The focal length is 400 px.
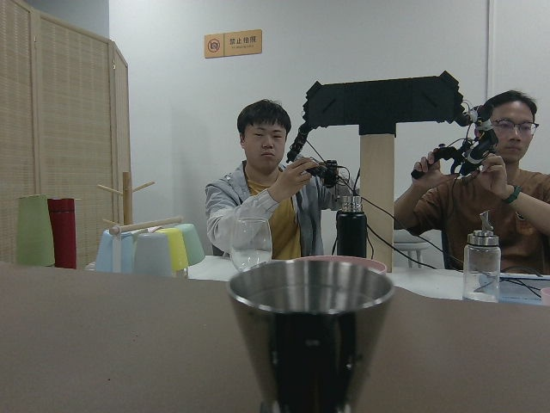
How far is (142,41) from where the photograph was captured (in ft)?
9.041

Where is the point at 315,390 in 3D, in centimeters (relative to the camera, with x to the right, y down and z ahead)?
(2.3, 10.5, 23.1)

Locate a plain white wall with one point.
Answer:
(173, 111)

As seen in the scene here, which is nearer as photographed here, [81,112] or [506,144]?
[506,144]

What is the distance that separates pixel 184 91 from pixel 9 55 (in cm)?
133.8

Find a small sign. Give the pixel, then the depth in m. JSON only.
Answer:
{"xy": [232, 43], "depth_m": 2.591}

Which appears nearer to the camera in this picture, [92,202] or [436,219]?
[436,219]

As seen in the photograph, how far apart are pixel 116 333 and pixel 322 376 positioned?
277 mm

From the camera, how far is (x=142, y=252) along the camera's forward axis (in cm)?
75.9

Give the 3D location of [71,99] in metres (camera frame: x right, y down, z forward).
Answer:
(-0.875, -0.470, 1.714)

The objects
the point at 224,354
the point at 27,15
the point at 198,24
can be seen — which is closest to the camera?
the point at 224,354

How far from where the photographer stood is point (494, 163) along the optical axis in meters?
1.206

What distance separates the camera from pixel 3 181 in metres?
1.408

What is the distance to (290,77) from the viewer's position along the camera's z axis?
250.8cm

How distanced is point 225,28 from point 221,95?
0.429m

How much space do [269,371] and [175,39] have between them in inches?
111.32

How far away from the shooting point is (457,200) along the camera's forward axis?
1.490 m

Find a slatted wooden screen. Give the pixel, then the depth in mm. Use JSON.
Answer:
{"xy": [57, 138], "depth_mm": 1657}

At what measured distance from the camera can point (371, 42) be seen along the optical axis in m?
2.369

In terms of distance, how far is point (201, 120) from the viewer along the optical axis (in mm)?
2678
